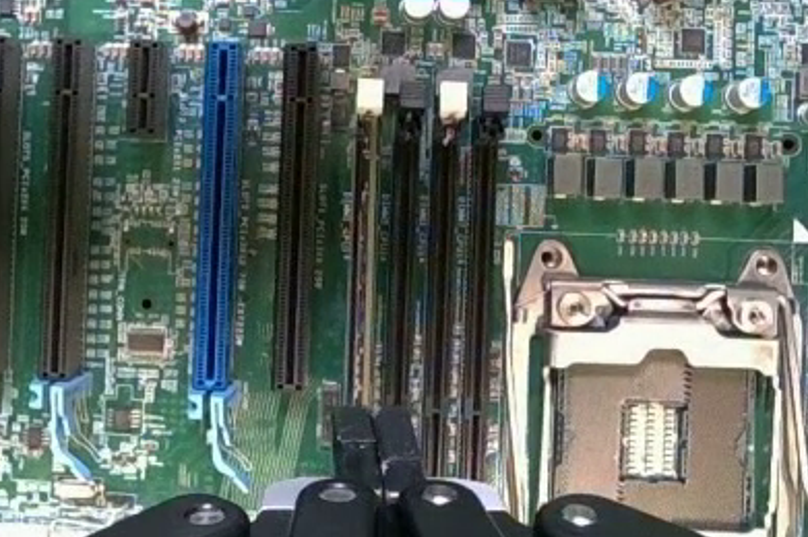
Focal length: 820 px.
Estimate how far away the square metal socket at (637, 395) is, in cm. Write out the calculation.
Physical size ≈ 6.0 cm
Edges: (547, 392), (774, 401)
Size in the image = √((774 − 547)² + (401 − 392)²) = 227 px
Depth = focal length × physical size / size in the image = 820 × 6.0 / 227 = 21.7 cm
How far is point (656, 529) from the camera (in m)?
0.100
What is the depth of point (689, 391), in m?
0.211
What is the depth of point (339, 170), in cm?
21.8
